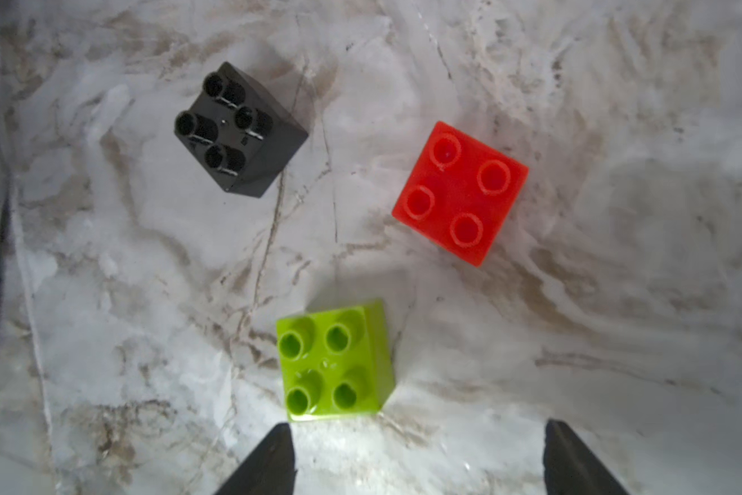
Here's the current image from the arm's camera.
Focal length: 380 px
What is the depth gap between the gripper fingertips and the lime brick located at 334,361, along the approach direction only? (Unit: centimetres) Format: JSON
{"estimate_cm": 2.8}
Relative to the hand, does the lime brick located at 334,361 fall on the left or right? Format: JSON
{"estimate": "left"}
